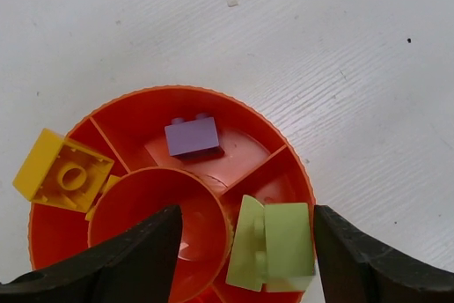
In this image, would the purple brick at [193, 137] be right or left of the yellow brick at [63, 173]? right
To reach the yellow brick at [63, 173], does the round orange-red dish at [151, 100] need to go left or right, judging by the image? left
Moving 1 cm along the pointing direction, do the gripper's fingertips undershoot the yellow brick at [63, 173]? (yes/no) yes
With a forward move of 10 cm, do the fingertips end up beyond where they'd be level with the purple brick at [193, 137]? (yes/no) yes
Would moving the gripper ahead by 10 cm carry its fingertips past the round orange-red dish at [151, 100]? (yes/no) yes
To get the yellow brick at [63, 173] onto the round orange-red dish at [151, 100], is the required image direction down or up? up
